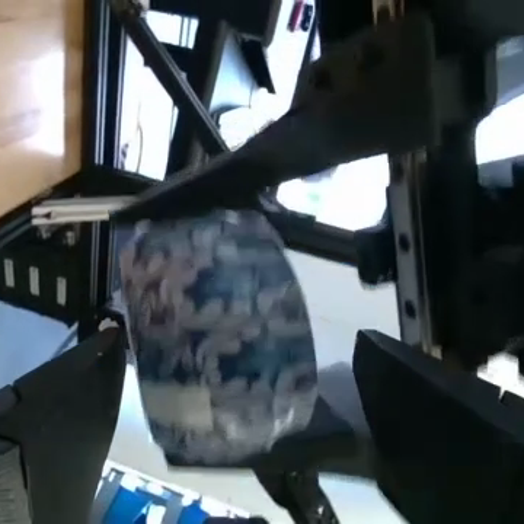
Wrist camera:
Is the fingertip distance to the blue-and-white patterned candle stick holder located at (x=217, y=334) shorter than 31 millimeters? Yes.
